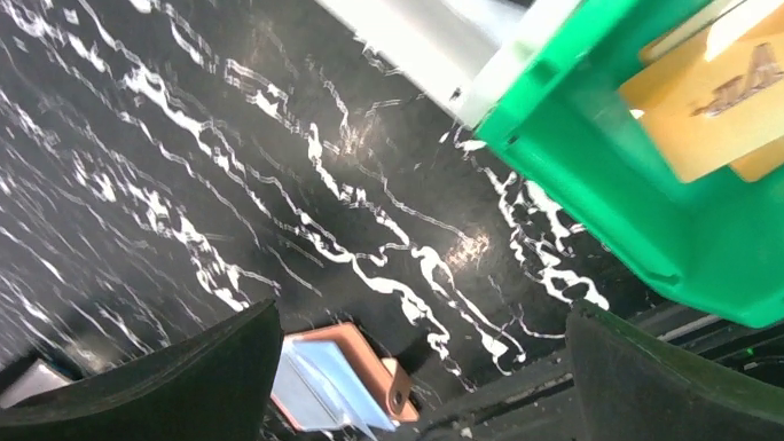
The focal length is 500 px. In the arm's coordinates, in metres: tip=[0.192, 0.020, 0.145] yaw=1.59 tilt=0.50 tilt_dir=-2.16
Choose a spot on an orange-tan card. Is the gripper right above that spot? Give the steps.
Orange-tan card: at (767, 91)
Where the gripper would land: (511, 172)
Offset right in the image ≈ 0.091 m
Offset up in the image ≈ 0.042 m
Image right, in the arm's axes = (cos(yaw), sin(yaw)) = (cos(1.59), sin(1.59)) = (-0.019, 1.000)
Image up, in the arm's axes = (-sin(yaw), cos(yaw)) = (-1.000, -0.019)
Move = offset right × image right + offset up × image up = 0.091 × (-0.019, 1.000) + 0.042 × (-1.000, -0.019) = (-0.044, 0.090) m
Target = tip + move = (0.192, 0.020) + (-0.044, 0.090) = (0.148, 0.110) m
Length of the move = √((-0.044)² + 0.090²) = 0.100 m
Lined up (within 0.02 m)? 0.100 ≥ 0.02, so no
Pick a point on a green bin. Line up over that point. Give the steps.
Green bin: at (583, 135)
Where the gripper would land: (511, 172)
Offset right in the image ≈ 0.026 m
Offset up in the image ≈ 0.014 m
Image right, in the arm's axes = (cos(yaw), sin(yaw)) = (cos(1.59), sin(1.59)) = (-0.019, 1.000)
Image up, in the arm's axes = (-sin(yaw), cos(yaw)) = (-1.000, -0.019)
Move = offset right × image right + offset up × image up = 0.026 × (-0.019, 1.000) + 0.014 × (-1.000, -0.019) = (-0.014, 0.026) m
Target = tip + move = (0.192, 0.020) + (-0.014, 0.026) = (0.178, 0.046) m
Length of the move = √((-0.014)² + 0.026²) = 0.030 m
Lined up to begin with (within 0.02 m)? 0.030 ≥ 0.02, so no
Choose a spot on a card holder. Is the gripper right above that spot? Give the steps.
Card holder: at (336, 382)
Where the gripper would land: (511, 172)
Offset right in the image ≈ -0.132 m
Offset up in the image ≈ -0.225 m
Image right, in the arm's axes = (cos(yaw), sin(yaw)) = (cos(1.59), sin(1.59)) = (-0.019, 1.000)
Image up, in the arm's axes = (-sin(yaw), cos(yaw)) = (-1.000, -0.019)
Move = offset right × image right + offset up × image up = -0.132 × (-0.019, 1.000) + (-0.225) × (-1.000, -0.019) = (0.228, -0.128) m
Target = tip + move = (0.192, 0.020) + (0.228, -0.128) = (0.420, -0.108) m
Length of the move = √(0.228² + (-0.128)²) = 0.261 m
Lined up (within 0.02 m)? 0.261 ≥ 0.02, so no
